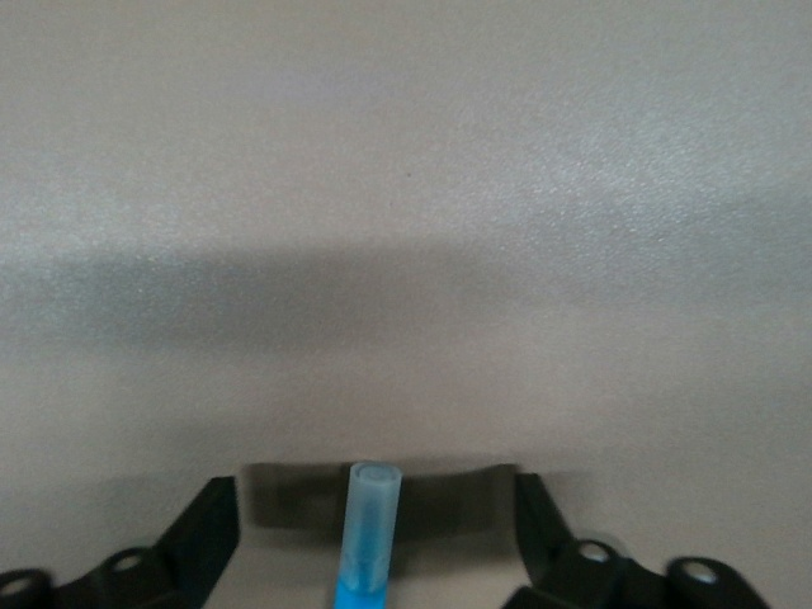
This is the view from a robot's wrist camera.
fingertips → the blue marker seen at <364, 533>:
2.4 centimeters
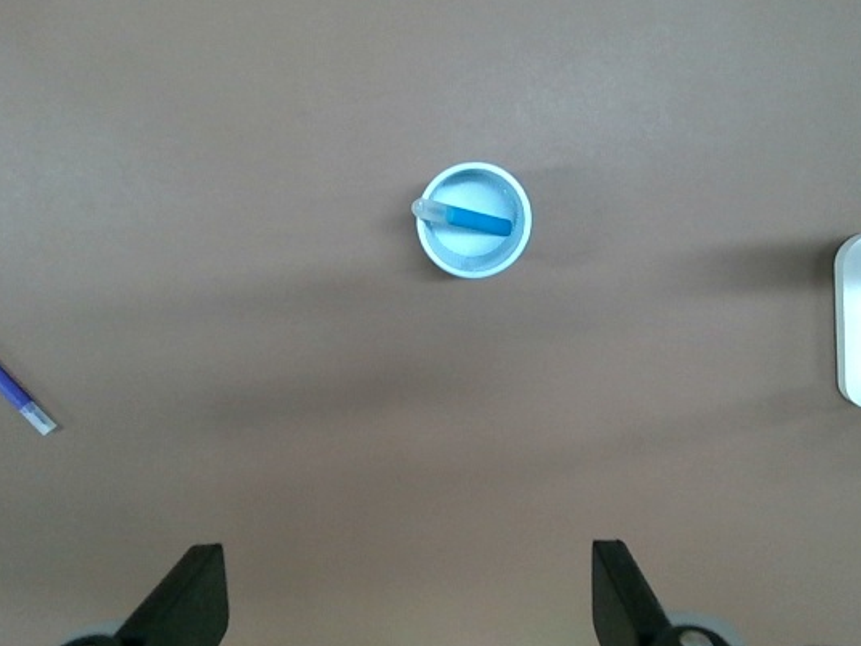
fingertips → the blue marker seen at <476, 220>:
39.1 centimeters
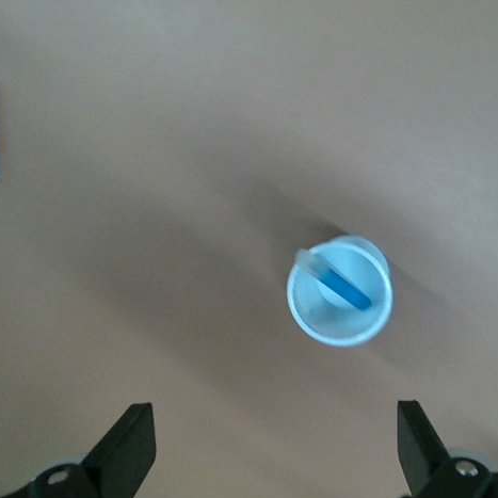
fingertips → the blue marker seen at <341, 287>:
21.9 centimeters
